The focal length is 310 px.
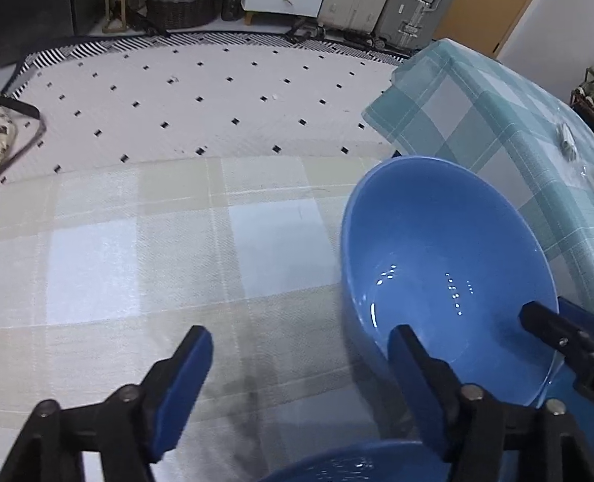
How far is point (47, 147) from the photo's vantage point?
0.626m

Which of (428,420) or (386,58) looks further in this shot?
(386,58)

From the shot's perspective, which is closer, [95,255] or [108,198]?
[95,255]

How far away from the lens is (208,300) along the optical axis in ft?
0.653

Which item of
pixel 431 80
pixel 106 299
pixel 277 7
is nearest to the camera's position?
pixel 106 299

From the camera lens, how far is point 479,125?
33.9cm

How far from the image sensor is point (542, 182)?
260 mm

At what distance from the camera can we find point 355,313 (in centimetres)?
12.6

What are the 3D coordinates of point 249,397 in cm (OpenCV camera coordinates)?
(-3.0, 9.7, 17.4)

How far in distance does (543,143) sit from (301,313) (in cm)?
37.8

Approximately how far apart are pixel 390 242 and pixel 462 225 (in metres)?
0.062

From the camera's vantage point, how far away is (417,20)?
46.98 inches

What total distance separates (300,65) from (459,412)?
1.222 m

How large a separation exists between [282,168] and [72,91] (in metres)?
0.982

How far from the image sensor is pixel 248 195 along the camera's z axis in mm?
248

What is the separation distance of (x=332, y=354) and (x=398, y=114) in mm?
418

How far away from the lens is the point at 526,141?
0.277 m

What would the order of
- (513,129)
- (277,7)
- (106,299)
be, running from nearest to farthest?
1. (106,299)
2. (513,129)
3. (277,7)

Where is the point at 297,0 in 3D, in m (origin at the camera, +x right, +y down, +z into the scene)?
(-0.002, -1.072, 1.078)

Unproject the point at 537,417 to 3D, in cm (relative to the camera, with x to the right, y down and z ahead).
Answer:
(6.9, 5.0, 5.8)

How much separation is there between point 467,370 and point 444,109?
1.213 feet

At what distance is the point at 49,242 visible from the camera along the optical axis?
18.6cm

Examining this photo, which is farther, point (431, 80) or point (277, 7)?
point (277, 7)
